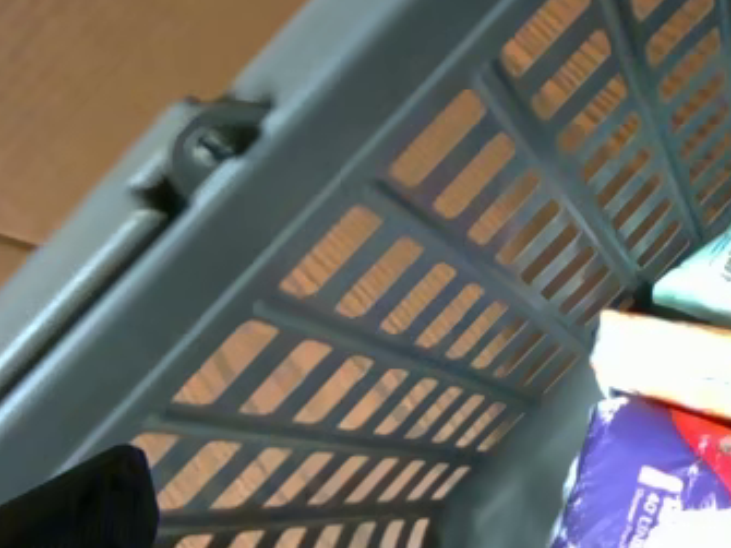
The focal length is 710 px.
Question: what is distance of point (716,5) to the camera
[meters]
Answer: 0.187

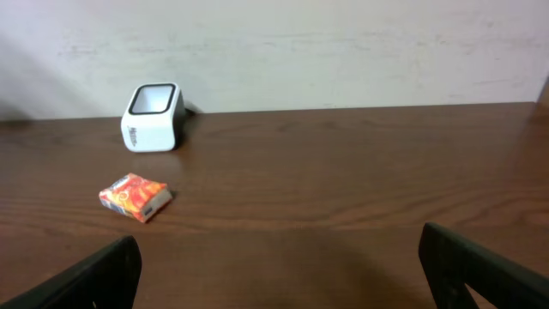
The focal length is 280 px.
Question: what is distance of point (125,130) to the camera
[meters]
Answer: 0.460

